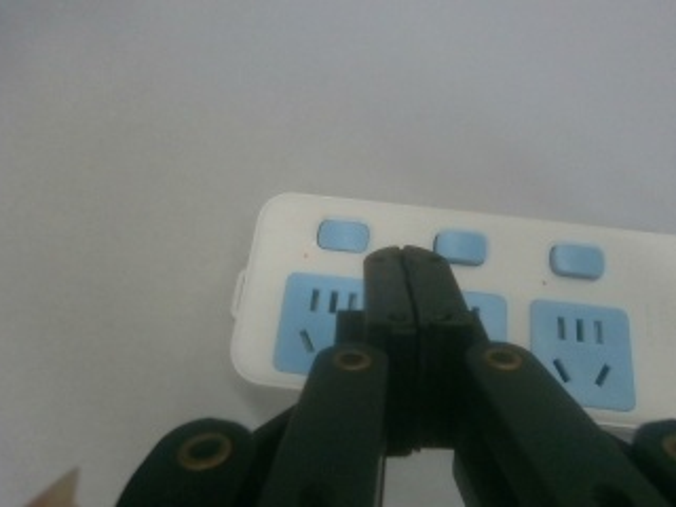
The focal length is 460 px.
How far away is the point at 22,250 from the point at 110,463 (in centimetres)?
9.7

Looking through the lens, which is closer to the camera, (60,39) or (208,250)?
(208,250)

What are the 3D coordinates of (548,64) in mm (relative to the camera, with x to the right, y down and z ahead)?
(106, -96, 226)

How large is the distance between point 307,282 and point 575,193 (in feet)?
0.427

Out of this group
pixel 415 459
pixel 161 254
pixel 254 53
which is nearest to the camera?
pixel 415 459

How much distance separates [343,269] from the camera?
0.530ft

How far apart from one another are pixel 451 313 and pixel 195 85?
0.630 feet

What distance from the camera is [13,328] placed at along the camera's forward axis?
0.614 ft

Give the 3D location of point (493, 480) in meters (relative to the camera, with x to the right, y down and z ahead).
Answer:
(0.022, 0.031, 0.062)

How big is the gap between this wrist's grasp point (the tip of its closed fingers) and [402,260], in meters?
0.008

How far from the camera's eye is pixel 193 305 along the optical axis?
7.42 inches

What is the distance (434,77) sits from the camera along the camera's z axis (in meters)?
0.225

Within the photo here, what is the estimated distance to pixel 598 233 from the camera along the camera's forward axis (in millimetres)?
163

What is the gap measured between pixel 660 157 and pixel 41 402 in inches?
11.13

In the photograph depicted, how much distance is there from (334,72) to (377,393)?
195 millimetres

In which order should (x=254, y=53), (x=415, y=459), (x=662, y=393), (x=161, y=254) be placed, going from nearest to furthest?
1. (x=662, y=393)
2. (x=415, y=459)
3. (x=161, y=254)
4. (x=254, y=53)

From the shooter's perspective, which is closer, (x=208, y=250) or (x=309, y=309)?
(x=309, y=309)

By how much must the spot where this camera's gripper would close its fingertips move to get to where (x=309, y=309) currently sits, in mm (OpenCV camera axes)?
(-24, 13, 45)

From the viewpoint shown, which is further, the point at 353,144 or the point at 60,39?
the point at 60,39

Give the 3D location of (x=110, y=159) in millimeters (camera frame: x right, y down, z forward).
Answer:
(-103, -43, 213)

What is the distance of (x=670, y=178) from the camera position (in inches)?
7.98

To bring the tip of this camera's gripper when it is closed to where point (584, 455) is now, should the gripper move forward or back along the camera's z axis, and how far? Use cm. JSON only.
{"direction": "back", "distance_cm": 6.0}

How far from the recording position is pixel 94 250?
198 millimetres

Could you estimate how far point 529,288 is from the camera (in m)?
0.156

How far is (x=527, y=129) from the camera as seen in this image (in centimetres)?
21.3

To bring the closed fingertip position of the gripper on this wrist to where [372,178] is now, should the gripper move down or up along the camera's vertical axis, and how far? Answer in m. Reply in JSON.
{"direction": "up", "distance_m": 0.040}
